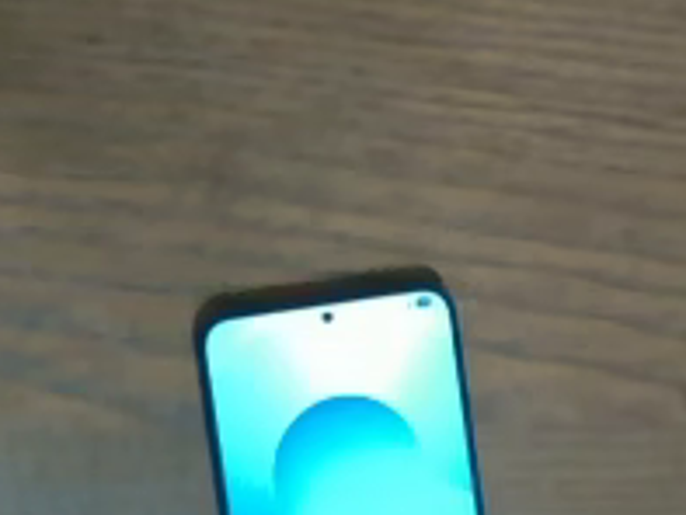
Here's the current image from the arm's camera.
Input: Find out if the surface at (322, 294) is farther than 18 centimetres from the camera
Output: Yes.
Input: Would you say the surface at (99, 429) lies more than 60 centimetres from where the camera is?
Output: No.
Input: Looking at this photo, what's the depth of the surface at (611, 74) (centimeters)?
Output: ~35.9 centimetres.
